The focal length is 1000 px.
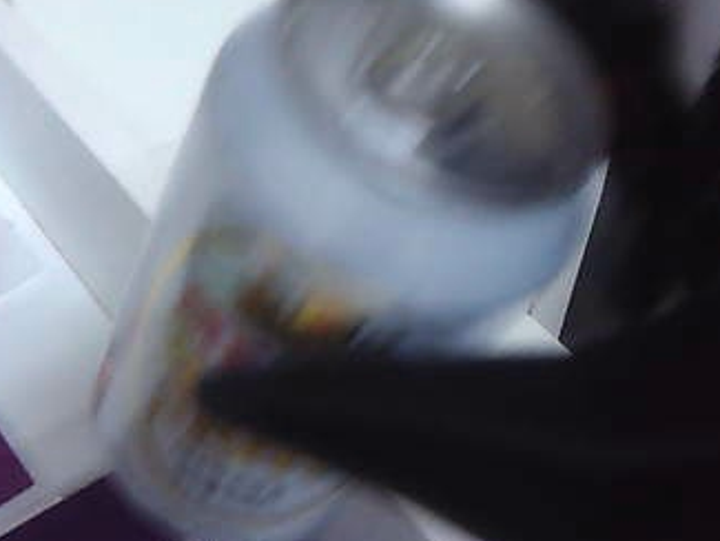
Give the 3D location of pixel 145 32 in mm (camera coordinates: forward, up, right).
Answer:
(576, 139, -126)

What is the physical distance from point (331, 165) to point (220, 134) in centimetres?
2.0

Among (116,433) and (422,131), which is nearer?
(422,131)

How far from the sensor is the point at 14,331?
46.5cm

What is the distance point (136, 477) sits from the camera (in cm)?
20.1

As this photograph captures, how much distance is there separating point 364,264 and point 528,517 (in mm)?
49

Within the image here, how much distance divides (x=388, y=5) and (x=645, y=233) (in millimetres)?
84

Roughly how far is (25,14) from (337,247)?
43.2 cm

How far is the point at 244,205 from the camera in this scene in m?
0.147

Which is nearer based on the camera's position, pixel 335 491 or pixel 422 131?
pixel 422 131

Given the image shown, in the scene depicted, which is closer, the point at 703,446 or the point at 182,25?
the point at 703,446

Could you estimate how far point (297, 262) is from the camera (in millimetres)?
146

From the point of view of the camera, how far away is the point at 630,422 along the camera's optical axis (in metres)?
0.150

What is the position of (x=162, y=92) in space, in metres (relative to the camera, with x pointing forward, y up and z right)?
(0.614, 0.111, -0.122)

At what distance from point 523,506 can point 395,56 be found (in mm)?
72

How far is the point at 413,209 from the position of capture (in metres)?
0.141

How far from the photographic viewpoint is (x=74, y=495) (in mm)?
391

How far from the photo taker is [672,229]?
20.2 cm

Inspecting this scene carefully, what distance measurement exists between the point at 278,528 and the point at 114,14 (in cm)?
42.1

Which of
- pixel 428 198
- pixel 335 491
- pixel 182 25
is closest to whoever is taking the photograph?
pixel 428 198

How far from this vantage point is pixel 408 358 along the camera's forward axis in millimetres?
157

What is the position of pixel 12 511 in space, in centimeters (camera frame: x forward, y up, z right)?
(40.4, -9.6, -13.9)

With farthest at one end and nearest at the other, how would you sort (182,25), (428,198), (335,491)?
(182,25), (335,491), (428,198)
